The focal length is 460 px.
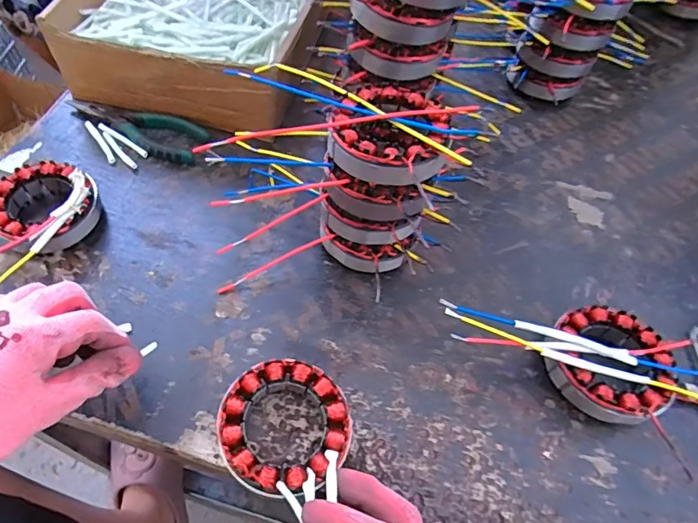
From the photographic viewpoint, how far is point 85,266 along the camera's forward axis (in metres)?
0.38

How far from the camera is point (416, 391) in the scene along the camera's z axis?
1.175 ft

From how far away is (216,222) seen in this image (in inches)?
16.70

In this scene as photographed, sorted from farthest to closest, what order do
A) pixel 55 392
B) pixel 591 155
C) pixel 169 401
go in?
pixel 591 155
pixel 169 401
pixel 55 392

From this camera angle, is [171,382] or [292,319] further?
[292,319]

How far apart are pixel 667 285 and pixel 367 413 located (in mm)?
308

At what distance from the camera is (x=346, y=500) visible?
0.27 metres

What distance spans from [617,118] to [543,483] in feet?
1.49

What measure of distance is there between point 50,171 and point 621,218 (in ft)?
1.80

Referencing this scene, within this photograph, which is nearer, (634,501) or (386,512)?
(386,512)

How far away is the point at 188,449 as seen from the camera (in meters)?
0.31

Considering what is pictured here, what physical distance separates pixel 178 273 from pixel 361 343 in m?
0.17

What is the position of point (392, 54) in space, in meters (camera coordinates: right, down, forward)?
(0.035, -0.176, 0.399)

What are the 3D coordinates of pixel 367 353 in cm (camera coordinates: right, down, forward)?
(1.4, 7.3, 37.0)

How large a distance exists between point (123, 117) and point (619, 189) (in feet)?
1.73

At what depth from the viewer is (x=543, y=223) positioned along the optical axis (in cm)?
47.5

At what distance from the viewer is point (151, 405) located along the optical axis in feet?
1.06

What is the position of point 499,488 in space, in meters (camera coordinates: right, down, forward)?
(0.101, 0.155, 0.326)

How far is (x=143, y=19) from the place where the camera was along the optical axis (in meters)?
0.45

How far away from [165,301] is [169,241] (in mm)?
62

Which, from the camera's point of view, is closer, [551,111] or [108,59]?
[108,59]

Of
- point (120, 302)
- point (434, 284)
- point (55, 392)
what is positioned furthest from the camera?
point (434, 284)

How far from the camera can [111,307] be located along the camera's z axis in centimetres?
35.7
